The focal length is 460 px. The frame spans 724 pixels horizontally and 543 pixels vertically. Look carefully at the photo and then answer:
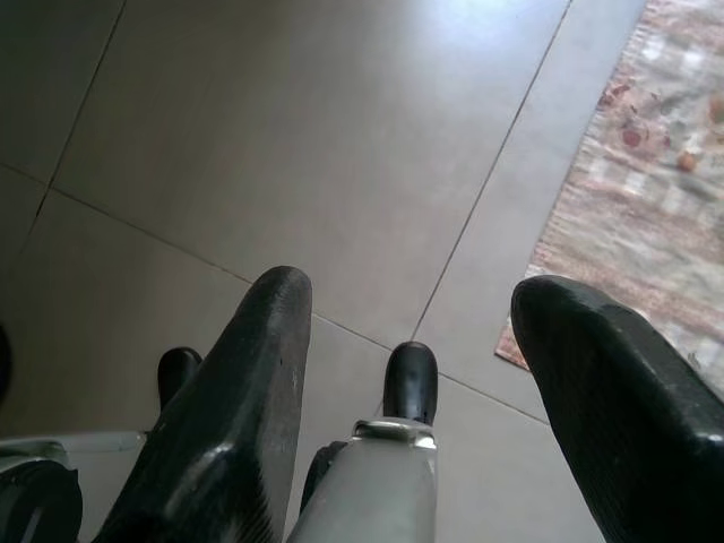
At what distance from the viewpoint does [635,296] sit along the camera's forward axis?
2.024ft

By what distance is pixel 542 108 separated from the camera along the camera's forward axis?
2.051 feet

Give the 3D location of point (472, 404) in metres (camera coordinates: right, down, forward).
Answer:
(0.155, 0.195, 0.640)

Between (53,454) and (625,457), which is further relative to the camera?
(53,454)

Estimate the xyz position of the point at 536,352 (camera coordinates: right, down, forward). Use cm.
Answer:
(3.4, 1.7, 9.0)

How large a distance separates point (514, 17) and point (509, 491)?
2.147 feet

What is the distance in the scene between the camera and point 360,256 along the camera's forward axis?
64.4cm

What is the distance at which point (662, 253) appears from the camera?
0.614 m

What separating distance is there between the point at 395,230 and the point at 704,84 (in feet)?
1.499

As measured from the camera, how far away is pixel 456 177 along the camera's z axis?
0.635 meters

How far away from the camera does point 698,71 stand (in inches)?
23.89

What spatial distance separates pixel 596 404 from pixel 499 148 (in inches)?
24.05

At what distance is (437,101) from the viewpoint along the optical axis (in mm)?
631

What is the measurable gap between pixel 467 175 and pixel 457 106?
0.097m

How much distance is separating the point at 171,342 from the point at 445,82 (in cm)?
53.7

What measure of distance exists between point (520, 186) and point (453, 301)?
18.7 centimetres

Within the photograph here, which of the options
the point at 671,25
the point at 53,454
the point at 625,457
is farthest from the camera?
the point at 671,25

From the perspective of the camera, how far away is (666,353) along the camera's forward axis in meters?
0.063

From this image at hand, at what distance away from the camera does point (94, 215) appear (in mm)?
667

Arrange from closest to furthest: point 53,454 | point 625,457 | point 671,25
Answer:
point 625,457
point 53,454
point 671,25

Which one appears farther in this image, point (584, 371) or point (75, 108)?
point (75, 108)

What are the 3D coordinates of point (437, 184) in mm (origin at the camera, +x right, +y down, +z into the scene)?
(105, -115, 636)

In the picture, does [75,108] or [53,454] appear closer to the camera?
[53,454]
